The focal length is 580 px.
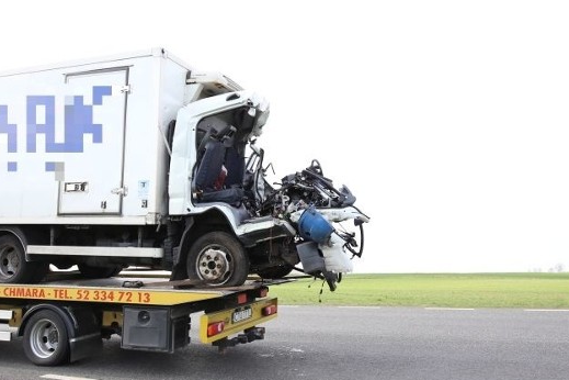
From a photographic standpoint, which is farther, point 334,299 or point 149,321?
point 334,299

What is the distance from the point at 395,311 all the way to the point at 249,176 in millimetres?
4915

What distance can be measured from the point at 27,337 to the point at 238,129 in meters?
3.69

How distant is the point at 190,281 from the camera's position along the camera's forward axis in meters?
7.00

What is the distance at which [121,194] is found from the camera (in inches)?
284

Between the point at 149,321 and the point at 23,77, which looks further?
the point at 23,77

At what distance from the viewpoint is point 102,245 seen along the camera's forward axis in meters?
7.71

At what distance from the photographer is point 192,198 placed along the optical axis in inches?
276

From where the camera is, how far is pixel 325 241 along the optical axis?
6522 mm

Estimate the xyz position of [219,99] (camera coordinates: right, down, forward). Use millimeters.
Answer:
(-802, -1125, 7247)

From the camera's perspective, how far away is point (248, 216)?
277 inches

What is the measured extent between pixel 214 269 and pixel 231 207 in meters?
0.76

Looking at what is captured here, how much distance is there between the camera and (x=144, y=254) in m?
7.25

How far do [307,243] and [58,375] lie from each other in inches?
124

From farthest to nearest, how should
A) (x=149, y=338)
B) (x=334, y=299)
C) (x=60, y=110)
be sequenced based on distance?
1. (x=334, y=299)
2. (x=60, y=110)
3. (x=149, y=338)

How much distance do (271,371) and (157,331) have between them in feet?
4.47

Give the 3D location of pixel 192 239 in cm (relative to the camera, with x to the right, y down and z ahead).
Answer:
(-113, 61, 721)

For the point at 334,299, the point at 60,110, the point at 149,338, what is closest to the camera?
the point at 149,338

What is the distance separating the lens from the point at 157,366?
23.3ft

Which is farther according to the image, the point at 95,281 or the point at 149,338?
the point at 95,281

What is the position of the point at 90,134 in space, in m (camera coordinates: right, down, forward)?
(-2.45, -0.70, 7.44)

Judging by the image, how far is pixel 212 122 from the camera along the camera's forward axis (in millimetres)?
7440

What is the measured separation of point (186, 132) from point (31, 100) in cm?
236
